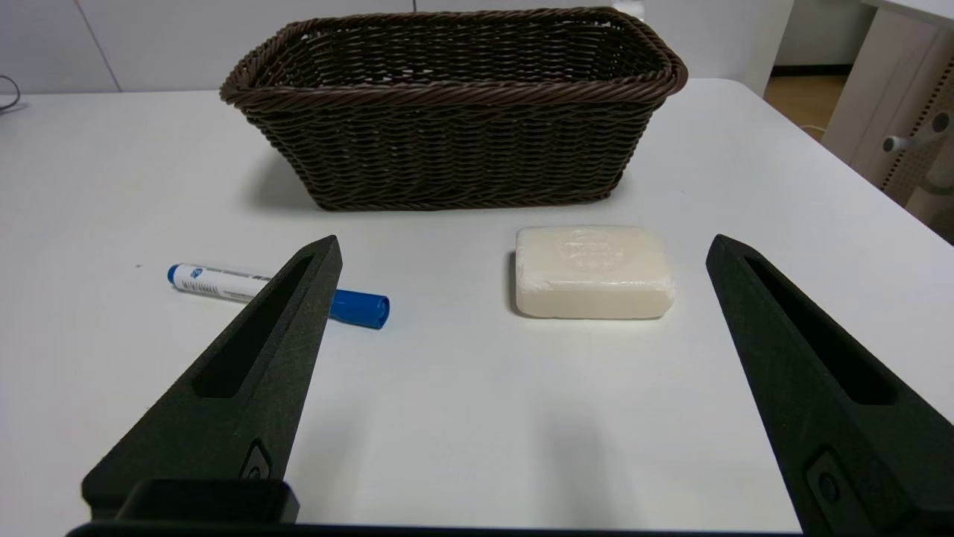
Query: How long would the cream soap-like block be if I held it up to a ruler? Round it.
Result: approx. 9 cm
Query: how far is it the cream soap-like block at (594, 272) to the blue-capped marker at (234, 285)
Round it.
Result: approx. 21 cm
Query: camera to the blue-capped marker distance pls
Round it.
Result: approx. 29 cm
